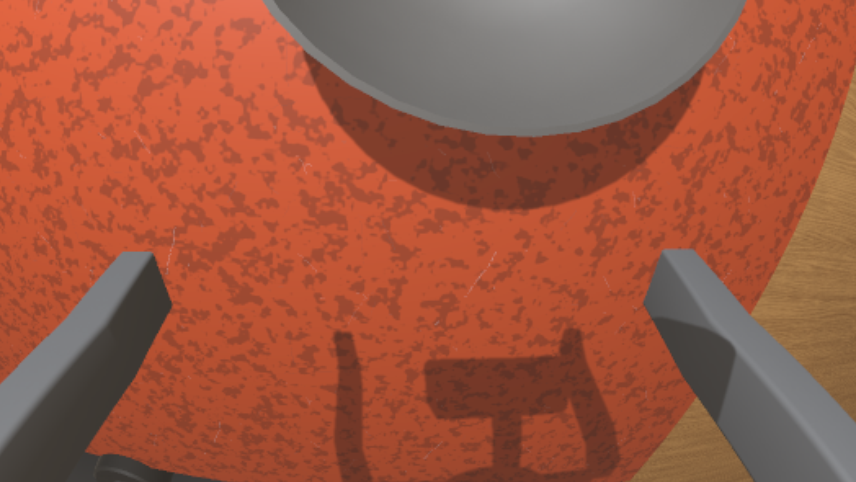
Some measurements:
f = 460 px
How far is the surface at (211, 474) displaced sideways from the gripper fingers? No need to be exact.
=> 0.20 meters to the left.
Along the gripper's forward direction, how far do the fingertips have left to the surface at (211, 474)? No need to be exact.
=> 0.13 meters.
